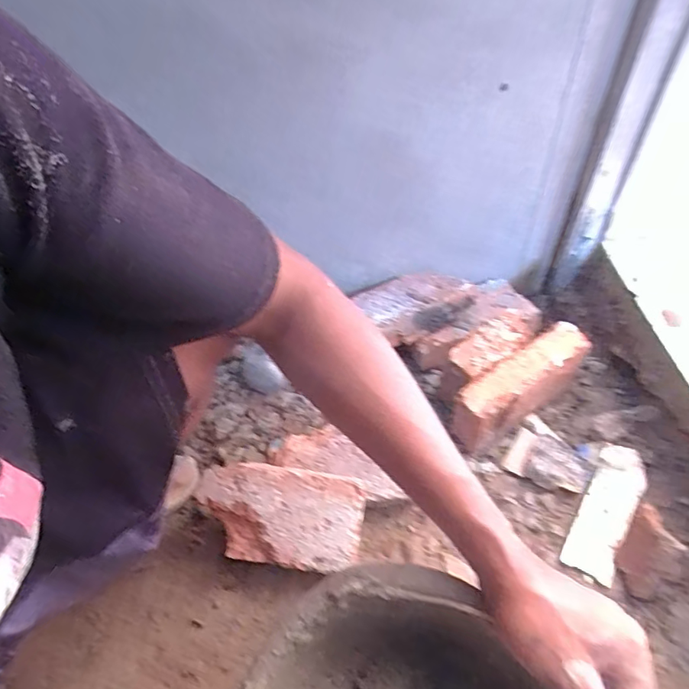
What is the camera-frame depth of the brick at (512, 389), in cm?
65.8
